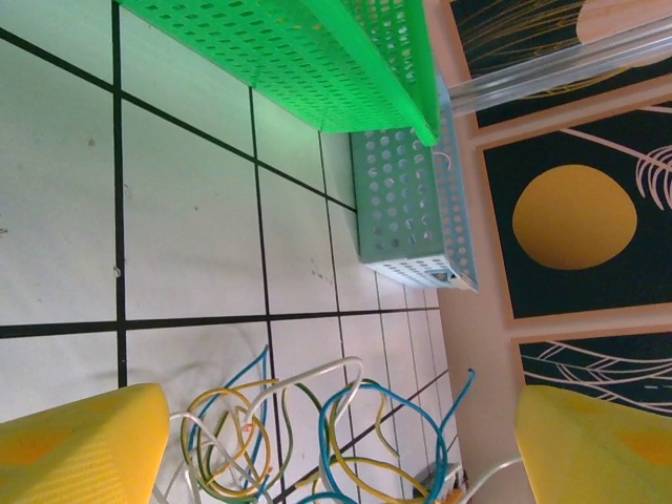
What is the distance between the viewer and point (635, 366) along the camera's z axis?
2.051 ft

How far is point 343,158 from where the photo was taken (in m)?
0.410

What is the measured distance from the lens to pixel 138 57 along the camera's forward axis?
0.627ft

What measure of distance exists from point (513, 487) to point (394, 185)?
572 millimetres

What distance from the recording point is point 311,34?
0.630 ft

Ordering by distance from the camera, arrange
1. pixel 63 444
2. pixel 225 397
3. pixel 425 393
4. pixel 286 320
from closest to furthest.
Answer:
pixel 63 444, pixel 225 397, pixel 286 320, pixel 425 393

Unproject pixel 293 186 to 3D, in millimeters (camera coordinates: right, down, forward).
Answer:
(-30, -50, 306)

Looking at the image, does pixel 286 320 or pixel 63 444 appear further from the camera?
pixel 286 320

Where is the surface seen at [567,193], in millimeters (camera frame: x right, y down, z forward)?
(392, -102, 691)

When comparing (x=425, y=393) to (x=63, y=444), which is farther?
(x=425, y=393)

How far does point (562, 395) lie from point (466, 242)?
1.586 feet

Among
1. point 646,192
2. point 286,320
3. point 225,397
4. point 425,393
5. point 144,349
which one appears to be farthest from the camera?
point 646,192

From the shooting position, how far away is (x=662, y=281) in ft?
2.043

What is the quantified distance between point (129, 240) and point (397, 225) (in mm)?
259

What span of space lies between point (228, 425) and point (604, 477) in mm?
175

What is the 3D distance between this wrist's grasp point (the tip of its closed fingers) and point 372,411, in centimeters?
29.5

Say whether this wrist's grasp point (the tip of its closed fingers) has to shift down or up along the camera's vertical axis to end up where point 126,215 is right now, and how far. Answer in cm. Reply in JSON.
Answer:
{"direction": "up", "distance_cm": 5.0}

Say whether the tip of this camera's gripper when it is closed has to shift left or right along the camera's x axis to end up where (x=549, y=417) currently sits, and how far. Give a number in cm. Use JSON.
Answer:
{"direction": "right", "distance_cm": 4.1}

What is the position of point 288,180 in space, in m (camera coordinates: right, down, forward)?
(-0.033, -0.054, 0.301)

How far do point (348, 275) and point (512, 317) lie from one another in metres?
0.454

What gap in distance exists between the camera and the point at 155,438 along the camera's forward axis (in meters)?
0.089

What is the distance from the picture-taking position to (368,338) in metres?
0.385

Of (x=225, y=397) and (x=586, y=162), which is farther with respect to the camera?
(x=586, y=162)

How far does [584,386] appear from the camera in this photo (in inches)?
25.61

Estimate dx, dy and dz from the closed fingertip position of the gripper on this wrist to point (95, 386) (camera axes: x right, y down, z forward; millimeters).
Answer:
(-87, 13, 54)

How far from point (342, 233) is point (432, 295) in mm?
329

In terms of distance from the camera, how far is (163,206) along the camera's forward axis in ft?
0.625
